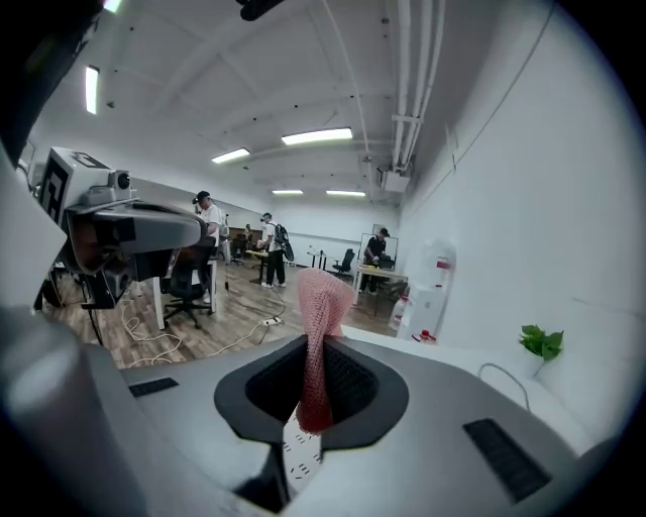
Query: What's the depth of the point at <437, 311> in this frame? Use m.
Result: 1.19 metres
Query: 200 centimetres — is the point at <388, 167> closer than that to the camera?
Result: no
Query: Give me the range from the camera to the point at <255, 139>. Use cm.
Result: 315 centimetres
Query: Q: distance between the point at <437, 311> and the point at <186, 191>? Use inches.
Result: 243 inches
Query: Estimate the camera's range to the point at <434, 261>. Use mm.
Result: 1248 millimetres
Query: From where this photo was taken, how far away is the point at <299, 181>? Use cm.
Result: 522 centimetres
